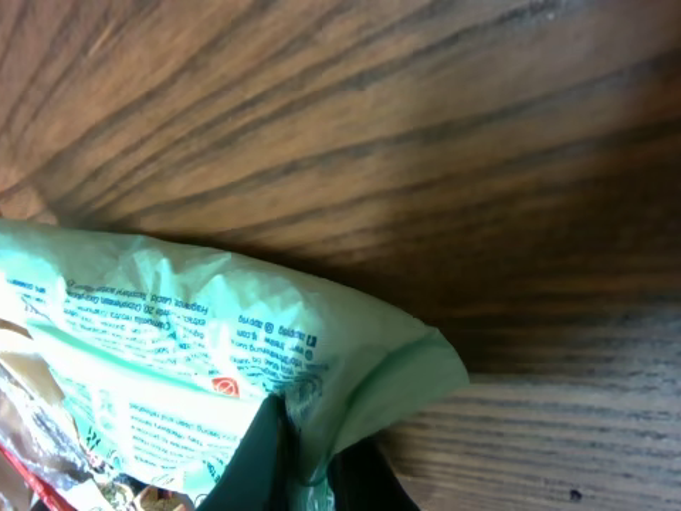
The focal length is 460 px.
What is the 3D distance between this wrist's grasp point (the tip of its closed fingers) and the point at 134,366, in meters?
0.053

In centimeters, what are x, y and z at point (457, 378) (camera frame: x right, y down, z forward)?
(2.0, 2.2, 8.2)

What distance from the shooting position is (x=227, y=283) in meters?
0.090

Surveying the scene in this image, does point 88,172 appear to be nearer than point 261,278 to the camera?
No

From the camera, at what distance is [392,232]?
79 mm

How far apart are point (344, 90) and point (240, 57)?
1.9cm

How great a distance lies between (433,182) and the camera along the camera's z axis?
0.070 m

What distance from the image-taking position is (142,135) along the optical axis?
9.6 cm

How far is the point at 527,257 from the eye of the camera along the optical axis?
0.229ft

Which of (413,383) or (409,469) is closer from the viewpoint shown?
(413,383)

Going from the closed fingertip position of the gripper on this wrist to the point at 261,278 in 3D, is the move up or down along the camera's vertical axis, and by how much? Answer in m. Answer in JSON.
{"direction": "up", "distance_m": 0.030}

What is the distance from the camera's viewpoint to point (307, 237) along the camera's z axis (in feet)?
0.291

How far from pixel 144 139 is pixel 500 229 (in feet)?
0.243

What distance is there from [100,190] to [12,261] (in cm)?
2.6

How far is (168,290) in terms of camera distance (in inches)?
3.82

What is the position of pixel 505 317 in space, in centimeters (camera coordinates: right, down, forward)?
(2.7, 1.0, 7.7)

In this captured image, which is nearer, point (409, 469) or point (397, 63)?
point (397, 63)

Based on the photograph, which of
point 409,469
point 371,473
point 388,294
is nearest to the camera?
point 371,473

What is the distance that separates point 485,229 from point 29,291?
4.14 inches

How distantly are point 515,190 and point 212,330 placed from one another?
0.205 ft

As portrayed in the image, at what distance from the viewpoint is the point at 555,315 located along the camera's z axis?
0.238 feet

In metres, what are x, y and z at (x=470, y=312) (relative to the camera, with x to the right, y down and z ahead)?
(0.022, 0.010, 0.080)

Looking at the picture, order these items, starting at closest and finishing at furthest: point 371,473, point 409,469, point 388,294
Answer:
1. point 371,473
2. point 388,294
3. point 409,469

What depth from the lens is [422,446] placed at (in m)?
0.105

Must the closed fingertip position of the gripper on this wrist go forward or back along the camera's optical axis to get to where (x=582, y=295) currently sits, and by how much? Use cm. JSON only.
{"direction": "back", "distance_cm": 2.6}

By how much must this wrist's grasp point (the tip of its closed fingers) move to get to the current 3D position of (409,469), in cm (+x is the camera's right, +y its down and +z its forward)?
(2.1, 1.7, 1.7)

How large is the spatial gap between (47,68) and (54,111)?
0.010m
